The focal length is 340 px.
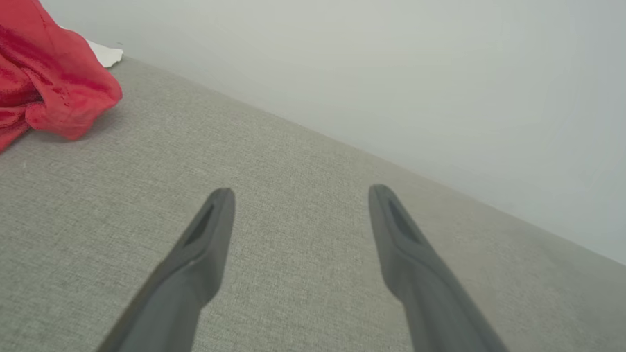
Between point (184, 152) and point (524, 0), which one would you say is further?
point (524, 0)

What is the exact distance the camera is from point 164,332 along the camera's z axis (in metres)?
0.065

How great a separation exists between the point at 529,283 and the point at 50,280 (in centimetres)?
43.1

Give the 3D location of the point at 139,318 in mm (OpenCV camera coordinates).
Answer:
(-33, 27, 65)

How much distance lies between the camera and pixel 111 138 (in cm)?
30.1

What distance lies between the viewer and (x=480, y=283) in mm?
332

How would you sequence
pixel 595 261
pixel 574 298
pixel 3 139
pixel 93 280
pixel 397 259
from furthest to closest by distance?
pixel 595 261 > pixel 574 298 > pixel 3 139 > pixel 93 280 > pixel 397 259

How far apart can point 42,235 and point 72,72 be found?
143 mm

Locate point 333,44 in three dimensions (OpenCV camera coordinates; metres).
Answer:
(0.036, -0.230, 0.586)

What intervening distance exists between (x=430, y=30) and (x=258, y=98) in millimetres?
330

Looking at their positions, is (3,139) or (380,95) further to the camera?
(380,95)

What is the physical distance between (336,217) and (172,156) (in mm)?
163

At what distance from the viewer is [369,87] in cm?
61.7

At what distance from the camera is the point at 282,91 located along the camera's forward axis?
25.21 inches

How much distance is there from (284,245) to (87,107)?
0.649ft

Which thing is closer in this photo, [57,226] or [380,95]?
[57,226]

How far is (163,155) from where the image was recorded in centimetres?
30.8

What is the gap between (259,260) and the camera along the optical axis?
25.5 centimetres

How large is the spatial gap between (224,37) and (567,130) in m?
0.656

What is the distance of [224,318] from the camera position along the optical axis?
0.214 meters

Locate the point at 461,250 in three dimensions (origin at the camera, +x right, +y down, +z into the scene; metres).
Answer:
(0.162, 0.081, 0.366)

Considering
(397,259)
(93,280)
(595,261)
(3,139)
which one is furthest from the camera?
(595,261)

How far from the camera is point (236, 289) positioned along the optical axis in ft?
0.757
